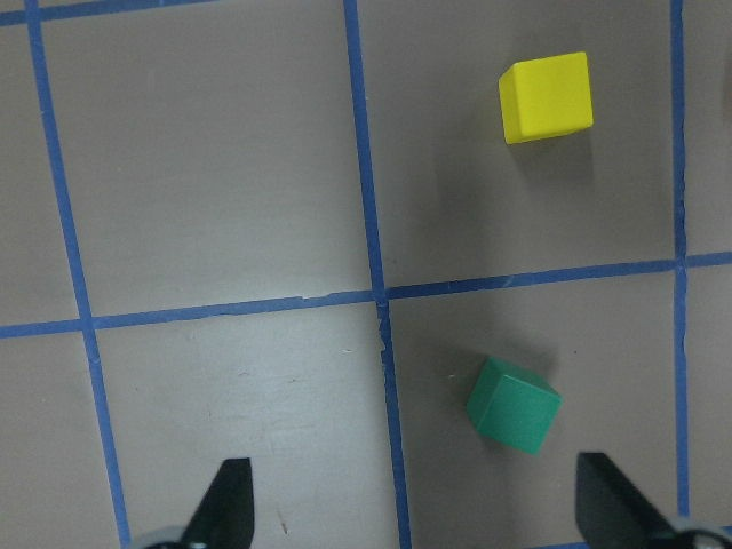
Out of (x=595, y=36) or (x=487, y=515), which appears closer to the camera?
(x=595, y=36)

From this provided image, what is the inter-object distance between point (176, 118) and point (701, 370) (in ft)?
1.528

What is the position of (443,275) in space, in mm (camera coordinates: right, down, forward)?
(59, -1, 423)

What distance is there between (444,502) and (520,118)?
0.315 metres

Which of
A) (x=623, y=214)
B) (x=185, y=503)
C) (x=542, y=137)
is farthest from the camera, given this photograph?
(x=185, y=503)

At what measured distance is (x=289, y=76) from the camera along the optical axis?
401mm

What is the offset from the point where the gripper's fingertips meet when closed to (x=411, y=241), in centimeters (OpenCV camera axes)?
(2.1, -8.5, 25.9)

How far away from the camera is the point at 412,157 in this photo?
1.345 ft

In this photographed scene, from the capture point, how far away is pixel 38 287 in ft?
1.385

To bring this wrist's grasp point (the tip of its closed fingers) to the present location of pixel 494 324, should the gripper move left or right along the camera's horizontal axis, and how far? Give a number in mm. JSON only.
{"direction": "right", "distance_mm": 89}

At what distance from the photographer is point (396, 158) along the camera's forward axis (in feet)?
1.346

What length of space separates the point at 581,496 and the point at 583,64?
12.08 inches

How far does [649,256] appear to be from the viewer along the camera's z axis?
1.384ft

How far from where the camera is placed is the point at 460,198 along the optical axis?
415mm

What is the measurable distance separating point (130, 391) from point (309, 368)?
148mm

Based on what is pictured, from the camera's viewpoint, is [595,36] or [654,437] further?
[654,437]

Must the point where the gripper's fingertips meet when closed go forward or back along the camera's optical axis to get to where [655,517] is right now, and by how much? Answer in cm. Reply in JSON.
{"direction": "back", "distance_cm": 4.9}

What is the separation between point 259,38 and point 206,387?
0.277 m

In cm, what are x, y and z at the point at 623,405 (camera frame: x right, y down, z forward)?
(21.1, 10.7, 43.9)

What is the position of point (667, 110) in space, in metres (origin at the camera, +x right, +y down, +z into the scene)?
(0.229, -0.128, 0.406)

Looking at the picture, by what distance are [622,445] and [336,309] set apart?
0.266 metres

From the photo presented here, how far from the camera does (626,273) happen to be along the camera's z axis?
42.3 centimetres

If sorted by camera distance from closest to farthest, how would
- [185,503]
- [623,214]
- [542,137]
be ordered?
[542,137] < [623,214] < [185,503]

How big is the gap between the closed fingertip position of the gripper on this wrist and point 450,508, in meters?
0.328

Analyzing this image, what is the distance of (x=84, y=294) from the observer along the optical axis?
423 mm

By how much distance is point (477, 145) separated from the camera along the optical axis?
409mm
